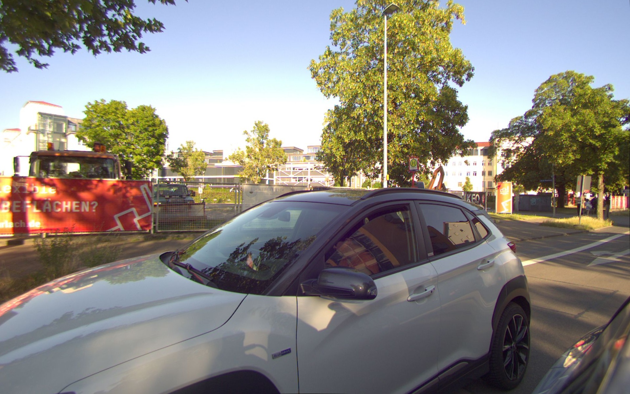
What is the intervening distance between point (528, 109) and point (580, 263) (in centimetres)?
3898

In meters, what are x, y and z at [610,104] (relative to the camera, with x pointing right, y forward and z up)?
(17.26, 18.75, 4.93)

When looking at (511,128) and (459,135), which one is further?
(511,128)

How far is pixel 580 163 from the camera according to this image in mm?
22512

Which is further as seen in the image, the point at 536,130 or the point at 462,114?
the point at 536,130

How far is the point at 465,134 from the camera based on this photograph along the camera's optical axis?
16.7 meters

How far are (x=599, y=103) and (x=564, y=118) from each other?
82.4 inches

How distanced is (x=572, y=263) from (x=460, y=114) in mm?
9226

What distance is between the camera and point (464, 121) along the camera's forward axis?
49.8 ft

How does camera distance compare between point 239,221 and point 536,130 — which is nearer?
point 239,221

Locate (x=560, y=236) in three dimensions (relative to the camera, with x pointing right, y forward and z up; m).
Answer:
(10.77, 14.04, -1.78)

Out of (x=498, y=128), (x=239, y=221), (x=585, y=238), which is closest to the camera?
(x=239, y=221)

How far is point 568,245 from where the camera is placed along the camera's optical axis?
11097 millimetres

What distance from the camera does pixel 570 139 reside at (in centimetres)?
1991

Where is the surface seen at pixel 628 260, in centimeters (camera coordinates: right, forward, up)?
(814, 833, -165)

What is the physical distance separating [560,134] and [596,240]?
12826 millimetres

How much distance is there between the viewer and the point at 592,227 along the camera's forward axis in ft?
58.4

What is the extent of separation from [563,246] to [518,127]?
3366cm

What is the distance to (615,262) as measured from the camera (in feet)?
26.3

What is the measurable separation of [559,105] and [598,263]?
56.5ft

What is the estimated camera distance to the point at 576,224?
721 inches

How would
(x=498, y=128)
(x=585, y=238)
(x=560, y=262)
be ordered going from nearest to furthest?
1. (x=560, y=262)
2. (x=585, y=238)
3. (x=498, y=128)

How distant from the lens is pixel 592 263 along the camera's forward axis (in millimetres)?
7862
